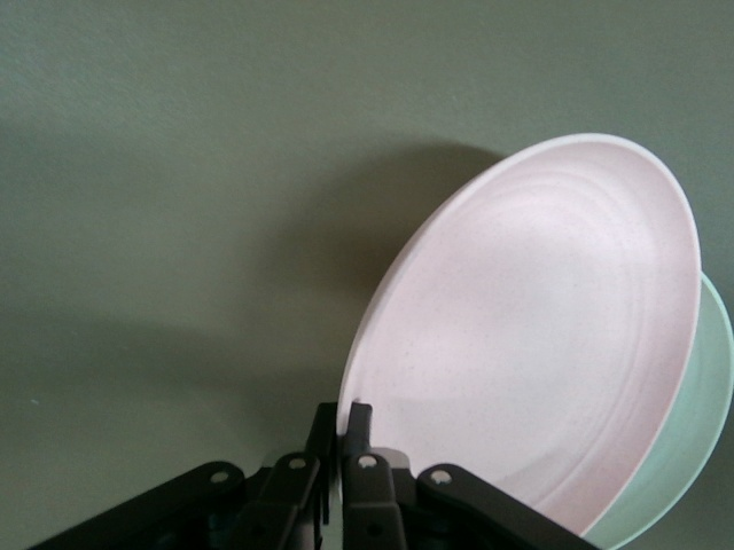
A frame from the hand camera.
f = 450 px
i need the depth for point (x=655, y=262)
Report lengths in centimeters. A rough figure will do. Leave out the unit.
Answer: 20
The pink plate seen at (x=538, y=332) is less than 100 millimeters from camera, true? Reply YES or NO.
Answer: NO
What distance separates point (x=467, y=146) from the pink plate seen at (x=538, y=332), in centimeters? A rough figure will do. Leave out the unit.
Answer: 9
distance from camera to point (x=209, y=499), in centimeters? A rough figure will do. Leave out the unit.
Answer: 10
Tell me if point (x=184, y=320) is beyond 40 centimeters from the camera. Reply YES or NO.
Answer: NO
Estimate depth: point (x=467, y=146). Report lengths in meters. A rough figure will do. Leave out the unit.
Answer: 0.21
